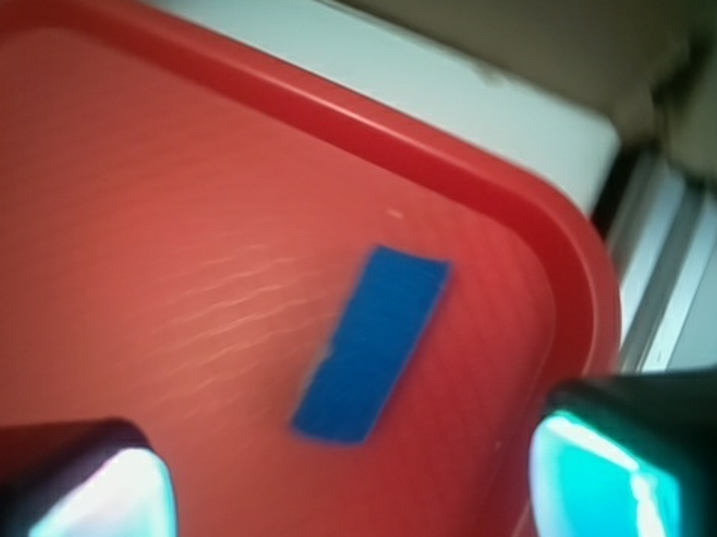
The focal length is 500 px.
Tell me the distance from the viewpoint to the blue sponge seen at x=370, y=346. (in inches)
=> Approximately 6.8 inches
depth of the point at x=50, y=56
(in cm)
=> Approximately 18.3 centimetres
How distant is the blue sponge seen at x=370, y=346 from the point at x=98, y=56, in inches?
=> Approximately 5.9 inches
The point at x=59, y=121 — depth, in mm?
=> Approximately 180 millimetres
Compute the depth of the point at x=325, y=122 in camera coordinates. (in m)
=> Approximately 0.177 metres
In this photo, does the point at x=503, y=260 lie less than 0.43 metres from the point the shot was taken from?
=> Yes
